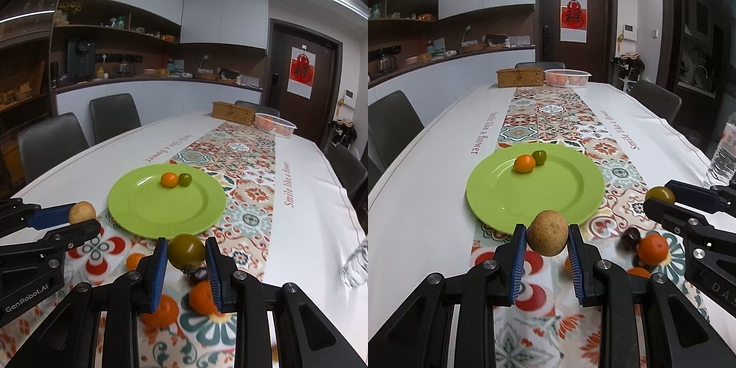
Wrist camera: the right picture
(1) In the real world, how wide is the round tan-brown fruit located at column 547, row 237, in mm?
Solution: 24 mm
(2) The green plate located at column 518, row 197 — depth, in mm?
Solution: I'd say 282 mm.
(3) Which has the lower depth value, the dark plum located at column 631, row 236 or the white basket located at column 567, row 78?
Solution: It's the dark plum.
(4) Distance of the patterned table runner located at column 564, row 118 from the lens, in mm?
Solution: 542 mm.
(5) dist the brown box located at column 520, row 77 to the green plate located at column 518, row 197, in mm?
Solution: roughly 850 mm
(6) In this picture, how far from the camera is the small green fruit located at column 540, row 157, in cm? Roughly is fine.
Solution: The small green fruit located at column 540, row 157 sits about 33 cm away.
